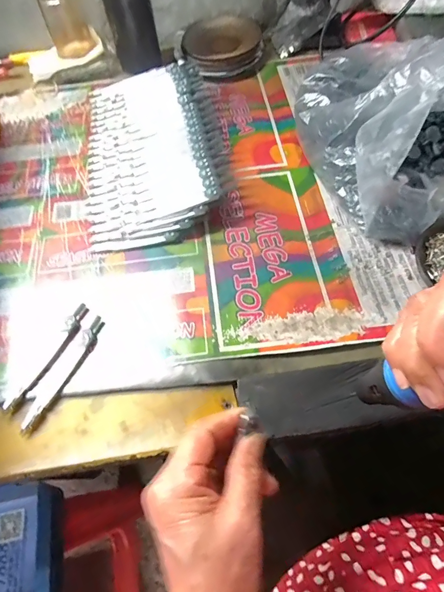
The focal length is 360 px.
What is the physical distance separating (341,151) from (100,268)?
0.284 m

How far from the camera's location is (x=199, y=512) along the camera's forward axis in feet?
0.647

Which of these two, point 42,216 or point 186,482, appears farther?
point 42,216

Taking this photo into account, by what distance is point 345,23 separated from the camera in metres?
0.590

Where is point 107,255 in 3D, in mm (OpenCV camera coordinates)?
(-121, -43, 379)

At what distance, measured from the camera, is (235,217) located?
39.8 centimetres

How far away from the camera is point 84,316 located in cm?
34.5

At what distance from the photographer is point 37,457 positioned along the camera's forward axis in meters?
0.280

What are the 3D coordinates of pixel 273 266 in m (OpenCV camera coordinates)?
(0.052, -0.030, 0.364)

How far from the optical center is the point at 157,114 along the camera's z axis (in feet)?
1.482

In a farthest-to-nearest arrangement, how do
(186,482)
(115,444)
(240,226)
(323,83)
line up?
(323,83) → (240,226) → (115,444) → (186,482)

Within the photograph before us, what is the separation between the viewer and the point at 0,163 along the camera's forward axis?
0.462 m

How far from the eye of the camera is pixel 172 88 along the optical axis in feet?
1.529

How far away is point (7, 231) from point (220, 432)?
33.5cm

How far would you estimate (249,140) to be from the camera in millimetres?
463

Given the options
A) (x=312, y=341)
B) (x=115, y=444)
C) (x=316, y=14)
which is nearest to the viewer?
(x=115, y=444)

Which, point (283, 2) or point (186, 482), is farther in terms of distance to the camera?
point (283, 2)

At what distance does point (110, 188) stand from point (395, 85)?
1.042ft

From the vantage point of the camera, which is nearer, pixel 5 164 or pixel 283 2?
pixel 5 164

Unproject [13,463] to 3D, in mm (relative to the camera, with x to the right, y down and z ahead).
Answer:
(-162, 130, 278)

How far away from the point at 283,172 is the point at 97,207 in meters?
0.221

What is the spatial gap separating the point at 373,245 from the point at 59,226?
344 mm

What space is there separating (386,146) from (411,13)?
35.9 cm
